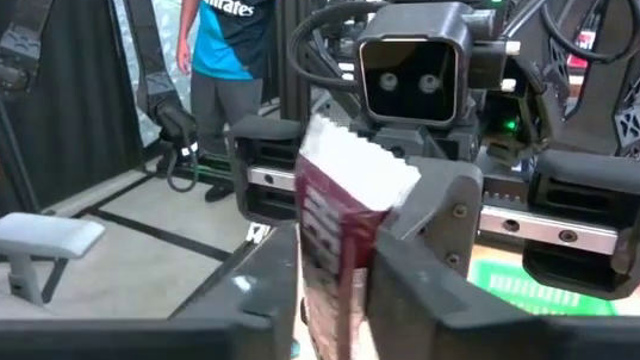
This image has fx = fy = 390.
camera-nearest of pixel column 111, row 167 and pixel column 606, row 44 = Pixel column 606, row 44
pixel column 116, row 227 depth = 211 cm
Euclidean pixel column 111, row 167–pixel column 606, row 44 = 271 cm
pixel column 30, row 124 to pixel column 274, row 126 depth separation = 177 cm
